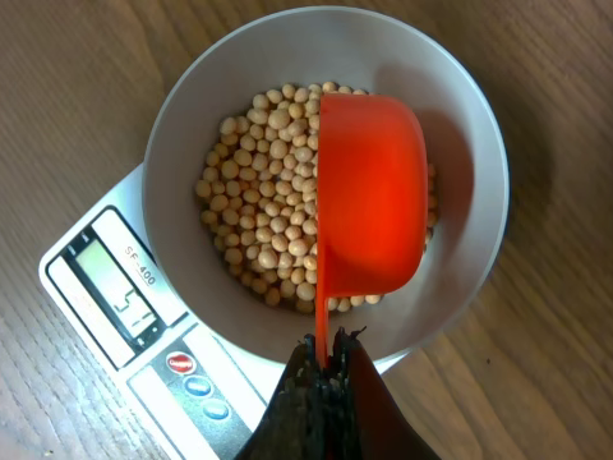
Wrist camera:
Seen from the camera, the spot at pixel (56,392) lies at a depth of 23.3 centimetres.
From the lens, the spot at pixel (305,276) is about 16.9 centimetres away.
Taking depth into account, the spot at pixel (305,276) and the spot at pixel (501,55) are 15.4 centimetres apart.
